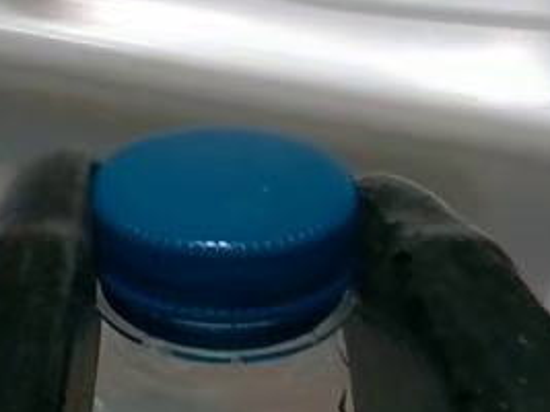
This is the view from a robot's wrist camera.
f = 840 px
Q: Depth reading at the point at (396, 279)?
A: 7.7 centimeters.
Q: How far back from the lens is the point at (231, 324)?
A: 8.1 centimeters.
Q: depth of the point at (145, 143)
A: 9.6 centimeters.
